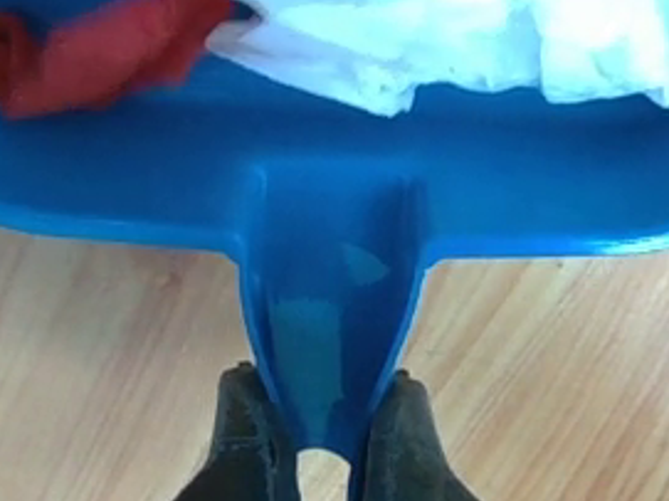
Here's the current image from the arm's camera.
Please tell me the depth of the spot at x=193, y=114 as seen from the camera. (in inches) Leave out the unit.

5.1

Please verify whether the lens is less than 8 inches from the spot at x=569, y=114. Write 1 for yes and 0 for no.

1

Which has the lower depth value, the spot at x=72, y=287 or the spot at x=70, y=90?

spot at x=70, y=90

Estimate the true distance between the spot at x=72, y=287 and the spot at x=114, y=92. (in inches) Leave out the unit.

1.6

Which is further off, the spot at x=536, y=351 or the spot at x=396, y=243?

spot at x=536, y=351

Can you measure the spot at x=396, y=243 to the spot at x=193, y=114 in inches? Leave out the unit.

1.2

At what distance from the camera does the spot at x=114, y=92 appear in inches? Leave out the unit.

5.0

